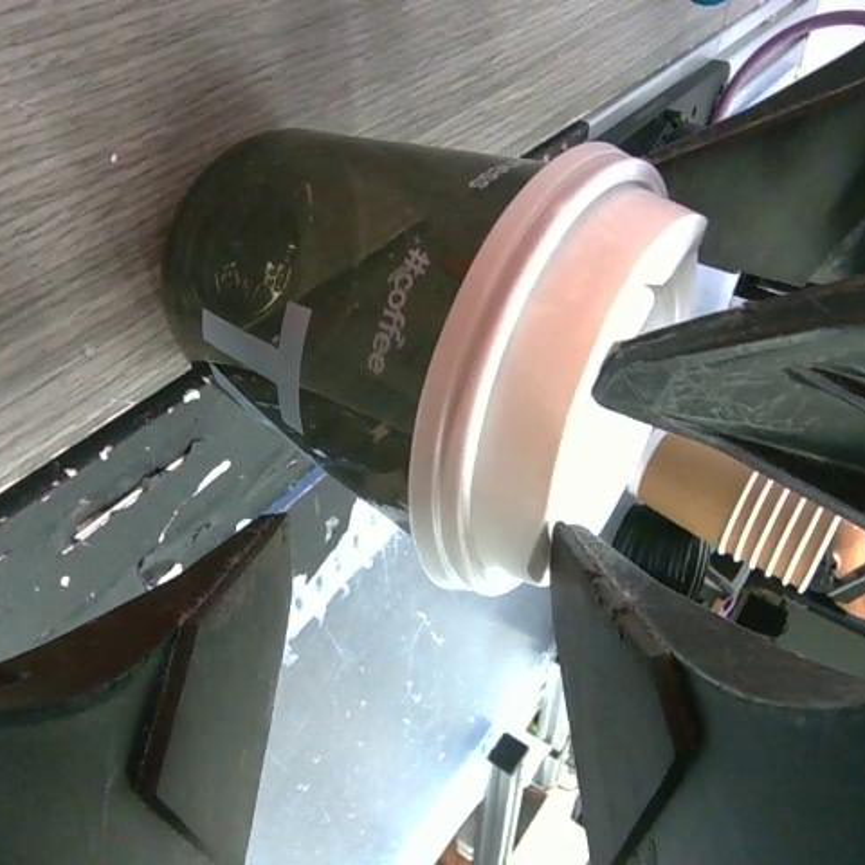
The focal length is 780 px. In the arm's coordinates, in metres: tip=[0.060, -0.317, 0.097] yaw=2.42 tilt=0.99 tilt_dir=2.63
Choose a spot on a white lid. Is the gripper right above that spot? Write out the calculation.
White lid: at (581, 274)
Where the gripper would land: (417, 530)
Offset right in the image ≈ 0.023 m
Offset up in the image ≈ 0.050 m
Image right, in the arm's axes = (cos(yaw), sin(yaw)) = (cos(2.42), sin(2.42)) = (-0.751, 0.661)
Image up, in the arm's axes = (-sin(yaw), cos(yaw)) = (-0.661, -0.751)
Move = offset right × image right + offset up × image up = 0.023 × (-0.751, 0.661) + 0.050 × (-0.661, -0.751) = (-0.050, -0.022) m
Goal = tip + move = (0.060, -0.317) + (-0.050, -0.022) = (0.010, -0.339) m
Distance to move = √((-0.050)² + (-0.022)²) = 0.055 m
Lined up (within 0.02 m)? 0.055 ≥ 0.02, so no
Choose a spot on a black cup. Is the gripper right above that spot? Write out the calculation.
Black cup: at (332, 226)
Where the gripper would land: (417, 530)
Offset right in the image ≈ 0.022 m (measured parallel to the ground, though from here the point appears left of the landing spot)
Offset up in the image ≈ 0.045 m
Image right, in the arm's axes = (cos(yaw), sin(yaw)) = (cos(2.42), sin(2.42)) = (-0.751, 0.661)
Image up, in the arm's axes = (-sin(yaw), cos(yaw)) = (-0.661, -0.751)
Move = offset right × image right + offset up × image up = 0.022 × (-0.751, 0.661) + 0.045 × (-0.661, -0.751) = (-0.046, -0.019) m
Goal = tip + move = (0.060, -0.317) + (-0.046, -0.019) = (0.014, -0.336) m
Distance to move = √((-0.046)² + (-0.019)²) = 0.050 m
Lined up (within 0.02 m)? 0.050 ≥ 0.02, so no
